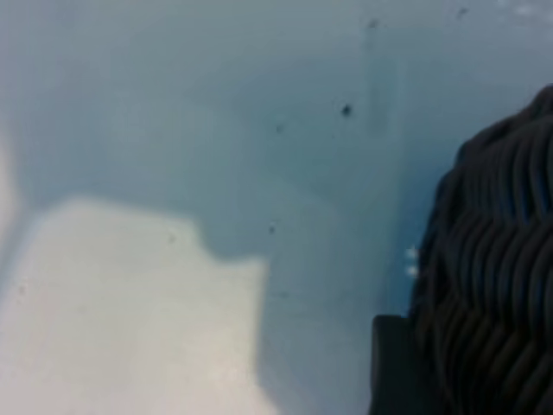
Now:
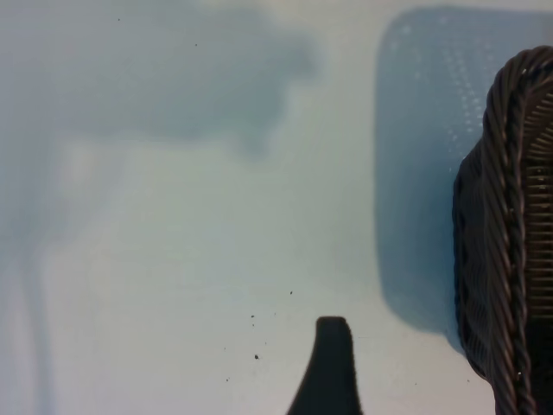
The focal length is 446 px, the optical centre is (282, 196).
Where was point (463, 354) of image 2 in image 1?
out of view
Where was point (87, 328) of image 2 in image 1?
out of view
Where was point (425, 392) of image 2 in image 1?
out of view
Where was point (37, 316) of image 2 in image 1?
out of view
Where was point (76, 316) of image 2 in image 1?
out of view
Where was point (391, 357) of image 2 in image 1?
out of view
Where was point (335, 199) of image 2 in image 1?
out of view
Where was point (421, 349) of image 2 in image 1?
out of view
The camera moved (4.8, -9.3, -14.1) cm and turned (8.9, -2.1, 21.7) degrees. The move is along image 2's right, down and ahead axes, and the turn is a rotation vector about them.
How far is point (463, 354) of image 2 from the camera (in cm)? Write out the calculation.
Same point in image 1: out of view, so can't triangulate
Depth by eye ≈ 23.7 cm
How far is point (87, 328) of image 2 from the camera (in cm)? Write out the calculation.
Same point in image 1: out of view, so can't triangulate
Depth by eye ≈ 20.7 cm
